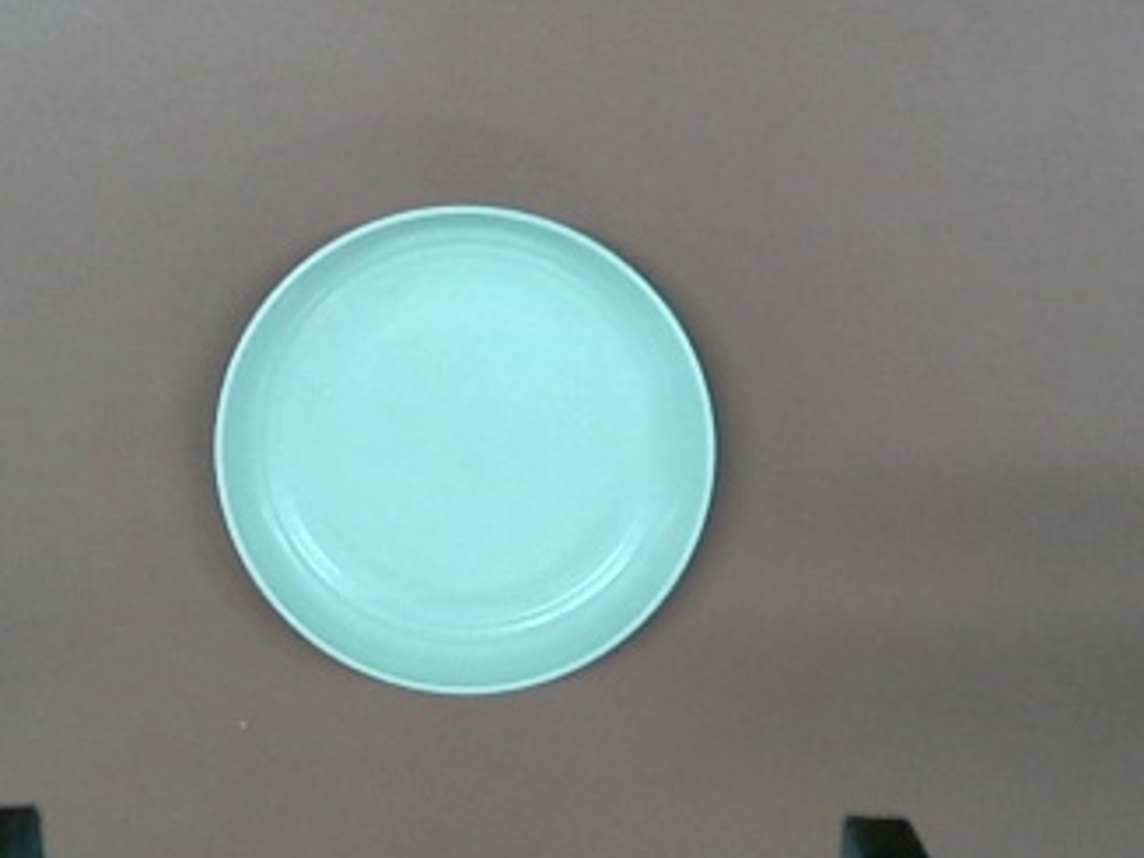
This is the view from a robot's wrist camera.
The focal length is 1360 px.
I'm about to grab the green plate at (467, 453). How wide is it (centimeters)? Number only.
20.1

